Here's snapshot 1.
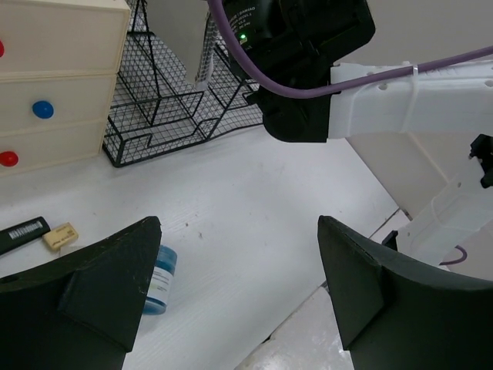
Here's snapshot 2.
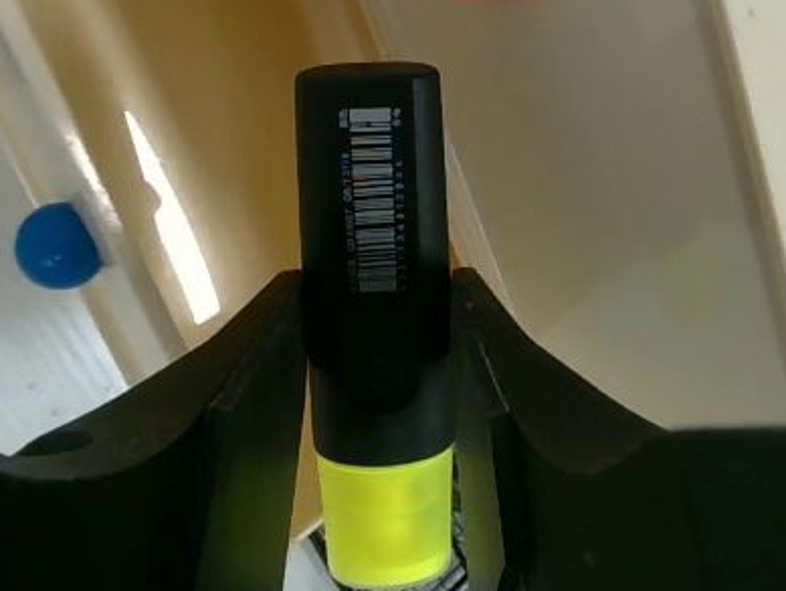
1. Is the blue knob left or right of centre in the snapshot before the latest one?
Left
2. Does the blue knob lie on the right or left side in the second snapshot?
Left
